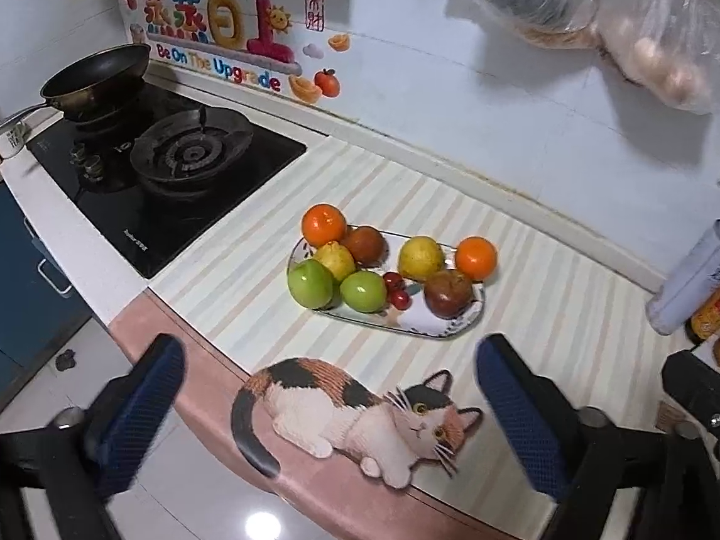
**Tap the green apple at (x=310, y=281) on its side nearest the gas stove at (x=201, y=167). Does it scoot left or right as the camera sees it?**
Right

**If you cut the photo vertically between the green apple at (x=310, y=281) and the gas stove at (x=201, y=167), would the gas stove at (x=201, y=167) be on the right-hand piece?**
No

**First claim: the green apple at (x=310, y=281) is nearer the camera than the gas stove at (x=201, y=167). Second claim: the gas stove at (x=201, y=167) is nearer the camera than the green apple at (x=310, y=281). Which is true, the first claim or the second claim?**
The first claim

